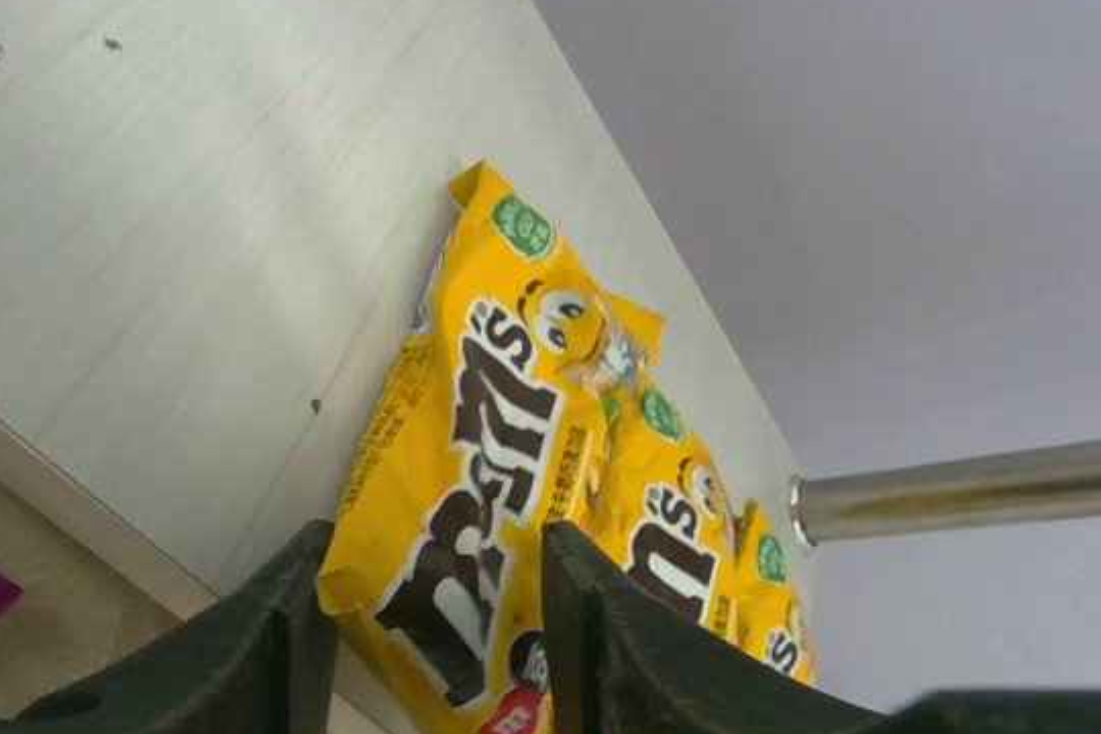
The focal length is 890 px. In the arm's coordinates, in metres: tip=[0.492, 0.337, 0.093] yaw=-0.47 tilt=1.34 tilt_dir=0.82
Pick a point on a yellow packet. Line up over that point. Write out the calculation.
Yellow packet: pixel (465, 476)
Spot straight below the gripper: (439, 536)
Offset right in the image ≈ 0.000 m
Offset up in the image ≈ 0.009 m
Image right, in the arm's axes = (cos(yaw), sin(yaw)) = (cos(-0.47), sin(-0.47)) = (0.892, -0.453)
Image up, in the arm's axes = (-sin(yaw), cos(yaw)) = (0.453, 0.892)
Move = offset right · image right + offset up · image up = 0.000 · (0.892, -0.453) + 0.009 · (0.453, 0.892) = (0.004, 0.008) m
Target = tip + move = (0.492, 0.337) + (0.004, 0.008) = (0.496, 0.345) m
Length of the move = √(0.004² + 0.008²) = 0.009 m
Lined up before the move (within 0.02 m)? 0.009 < 0.02, so yes
